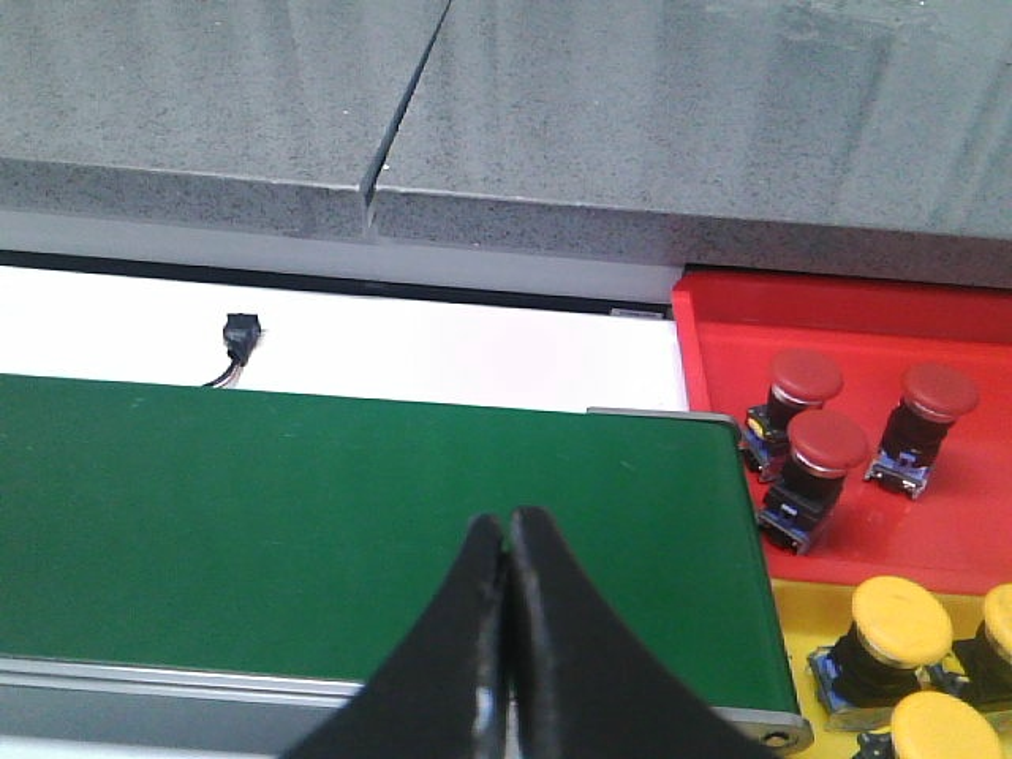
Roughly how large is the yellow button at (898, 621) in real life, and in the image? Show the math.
True size ≈ 3.6 cm
Edge pixels: (862, 636), (940, 605)
Size in pixels = √((940 − 862)² + (636 − 605)²) = 84 px
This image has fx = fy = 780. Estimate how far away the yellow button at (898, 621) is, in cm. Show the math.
Distance = focal length × true size / size in pixels = 780 × 3.6 / 84 = 33.4 cm
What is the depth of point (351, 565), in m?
0.330
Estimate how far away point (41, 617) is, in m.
0.307
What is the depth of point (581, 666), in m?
0.074
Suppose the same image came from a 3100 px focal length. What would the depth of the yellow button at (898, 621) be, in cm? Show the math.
Distance = focal length × true size / size in pixels = 3100 × 3.6 / 84 = 132.9 cm
